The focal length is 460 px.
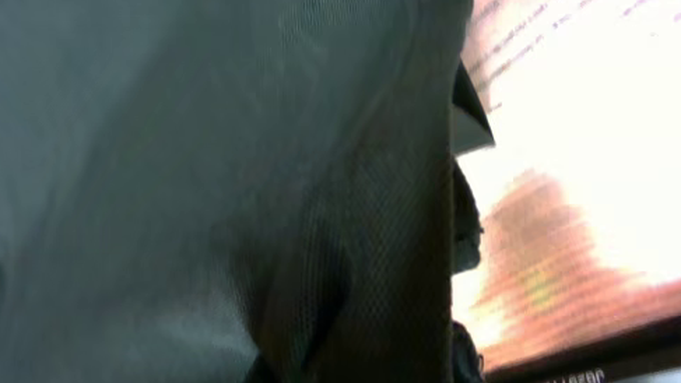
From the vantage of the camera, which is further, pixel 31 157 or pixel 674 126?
pixel 31 157

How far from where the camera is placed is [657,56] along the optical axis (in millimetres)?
159

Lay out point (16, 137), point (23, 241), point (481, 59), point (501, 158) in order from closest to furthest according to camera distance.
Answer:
point (481, 59), point (501, 158), point (16, 137), point (23, 241)

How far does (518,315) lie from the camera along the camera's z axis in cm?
23.7

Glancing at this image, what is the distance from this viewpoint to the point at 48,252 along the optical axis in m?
0.270

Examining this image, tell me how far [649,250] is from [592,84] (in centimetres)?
8.3

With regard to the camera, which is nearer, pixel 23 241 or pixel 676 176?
pixel 676 176

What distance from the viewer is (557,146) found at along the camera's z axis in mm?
182

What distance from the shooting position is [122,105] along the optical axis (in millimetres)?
207

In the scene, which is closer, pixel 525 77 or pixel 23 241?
pixel 525 77

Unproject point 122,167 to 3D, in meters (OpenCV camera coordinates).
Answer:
(-0.112, -0.013, 0.224)

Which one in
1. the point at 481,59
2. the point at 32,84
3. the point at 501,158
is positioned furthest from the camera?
the point at 32,84

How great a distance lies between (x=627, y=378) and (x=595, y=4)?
0.561ft

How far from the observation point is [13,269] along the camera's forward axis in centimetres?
29.0

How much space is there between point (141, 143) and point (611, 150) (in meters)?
0.202

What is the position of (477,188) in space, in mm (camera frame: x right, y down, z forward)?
(58, -1, 199)

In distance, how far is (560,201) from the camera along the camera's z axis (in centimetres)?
19.6

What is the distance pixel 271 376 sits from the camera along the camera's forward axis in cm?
7.6

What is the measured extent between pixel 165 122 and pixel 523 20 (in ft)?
0.497

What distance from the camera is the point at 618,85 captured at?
0.167 meters

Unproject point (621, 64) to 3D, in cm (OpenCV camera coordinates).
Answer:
(9.4, -4.2, 16.3)

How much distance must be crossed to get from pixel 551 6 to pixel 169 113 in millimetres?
156

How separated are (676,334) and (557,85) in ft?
0.401
